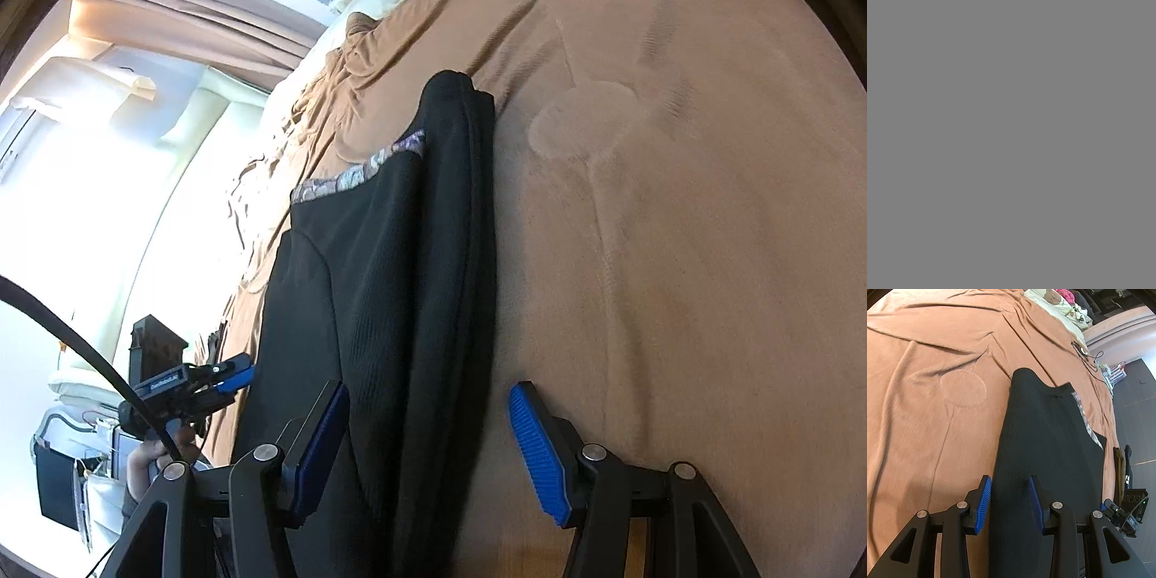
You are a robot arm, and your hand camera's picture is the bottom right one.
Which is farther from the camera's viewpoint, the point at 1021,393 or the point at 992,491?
the point at 1021,393

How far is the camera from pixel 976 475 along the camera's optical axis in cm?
12.4

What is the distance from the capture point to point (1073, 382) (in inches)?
14.21

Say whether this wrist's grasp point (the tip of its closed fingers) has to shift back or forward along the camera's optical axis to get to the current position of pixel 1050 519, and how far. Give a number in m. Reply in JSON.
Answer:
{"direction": "back", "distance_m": 0.064}

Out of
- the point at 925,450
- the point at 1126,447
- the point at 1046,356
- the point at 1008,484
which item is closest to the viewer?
the point at 925,450

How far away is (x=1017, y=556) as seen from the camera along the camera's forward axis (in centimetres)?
9.8

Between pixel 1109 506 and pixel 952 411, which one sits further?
pixel 1109 506

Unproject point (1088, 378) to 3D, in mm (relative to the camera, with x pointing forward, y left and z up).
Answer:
(486, -329, 241)

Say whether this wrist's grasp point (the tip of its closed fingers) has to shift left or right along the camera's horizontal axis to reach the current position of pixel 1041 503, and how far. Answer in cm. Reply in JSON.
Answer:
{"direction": "right", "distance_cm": 2.1}

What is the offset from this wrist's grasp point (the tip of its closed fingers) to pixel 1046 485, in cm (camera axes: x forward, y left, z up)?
(2.4, -4.4, -1.9)

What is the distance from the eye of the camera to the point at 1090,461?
0.226m

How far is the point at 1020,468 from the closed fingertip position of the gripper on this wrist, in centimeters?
1.6

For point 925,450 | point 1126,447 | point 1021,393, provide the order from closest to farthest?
point 925,450
point 1021,393
point 1126,447

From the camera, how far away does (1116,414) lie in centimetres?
129.3

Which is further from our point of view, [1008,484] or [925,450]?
[1008,484]

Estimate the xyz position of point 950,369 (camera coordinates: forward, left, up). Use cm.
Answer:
(13.4, 7.0, 7.5)

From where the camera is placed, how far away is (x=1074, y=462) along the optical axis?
0.195 metres

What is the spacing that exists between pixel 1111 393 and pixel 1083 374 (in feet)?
4.258

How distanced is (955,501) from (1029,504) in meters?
0.073

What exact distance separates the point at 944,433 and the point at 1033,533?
138mm

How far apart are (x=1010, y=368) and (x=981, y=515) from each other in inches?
7.87

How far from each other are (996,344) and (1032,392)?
0.375ft

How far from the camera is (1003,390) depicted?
17.7 centimetres

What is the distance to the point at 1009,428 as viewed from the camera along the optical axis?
144mm

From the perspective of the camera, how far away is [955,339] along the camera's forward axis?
14.8 cm

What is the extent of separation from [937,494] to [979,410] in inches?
3.75

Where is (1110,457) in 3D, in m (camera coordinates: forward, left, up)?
(0.428, -0.389, -0.085)
